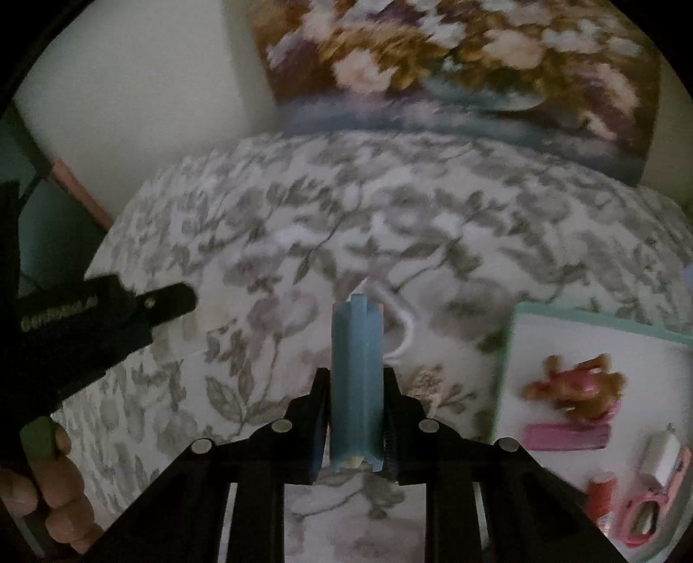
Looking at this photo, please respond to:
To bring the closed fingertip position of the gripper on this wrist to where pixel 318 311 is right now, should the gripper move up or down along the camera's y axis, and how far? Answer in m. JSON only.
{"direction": "up", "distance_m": 0.031}

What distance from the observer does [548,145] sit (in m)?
0.237

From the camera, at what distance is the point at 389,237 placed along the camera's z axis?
234mm

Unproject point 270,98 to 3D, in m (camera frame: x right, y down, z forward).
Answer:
(-0.151, -0.382, 0.368)

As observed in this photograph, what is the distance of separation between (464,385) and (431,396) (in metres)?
0.031

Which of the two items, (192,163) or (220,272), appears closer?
(220,272)

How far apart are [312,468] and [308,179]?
0.312m

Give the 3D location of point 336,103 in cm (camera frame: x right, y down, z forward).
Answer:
(-2.1, -29.1, 30.4)

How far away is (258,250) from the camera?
0.257 meters

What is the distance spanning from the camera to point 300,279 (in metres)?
0.237

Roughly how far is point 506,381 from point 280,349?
17.7cm

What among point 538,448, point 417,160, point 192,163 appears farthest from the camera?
point 192,163

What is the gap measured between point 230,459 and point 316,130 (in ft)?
1.412

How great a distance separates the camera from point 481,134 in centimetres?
27.3

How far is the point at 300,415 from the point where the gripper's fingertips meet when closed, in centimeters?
4.7

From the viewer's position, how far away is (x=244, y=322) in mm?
231

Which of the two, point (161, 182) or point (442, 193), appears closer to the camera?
point (442, 193)

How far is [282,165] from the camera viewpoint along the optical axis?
0.332m

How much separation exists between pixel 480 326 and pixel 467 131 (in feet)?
0.901

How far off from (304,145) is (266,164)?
2.49 inches

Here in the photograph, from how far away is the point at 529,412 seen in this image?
14.6 cm

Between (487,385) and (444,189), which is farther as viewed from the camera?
(444,189)

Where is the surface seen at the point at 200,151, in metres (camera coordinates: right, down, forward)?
(-0.345, -0.350, 0.463)

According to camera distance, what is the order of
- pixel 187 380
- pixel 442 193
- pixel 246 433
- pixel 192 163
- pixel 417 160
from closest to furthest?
pixel 246 433
pixel 187 380
pixel 442 193
pixel 417 160
pixel 192 163

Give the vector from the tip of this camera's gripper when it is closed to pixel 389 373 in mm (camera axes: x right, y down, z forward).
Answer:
(15, -7, -19)

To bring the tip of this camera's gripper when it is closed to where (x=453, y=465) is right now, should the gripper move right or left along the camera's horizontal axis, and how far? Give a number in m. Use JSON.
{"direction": "right", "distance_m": 0.027}

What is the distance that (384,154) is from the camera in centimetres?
29.3
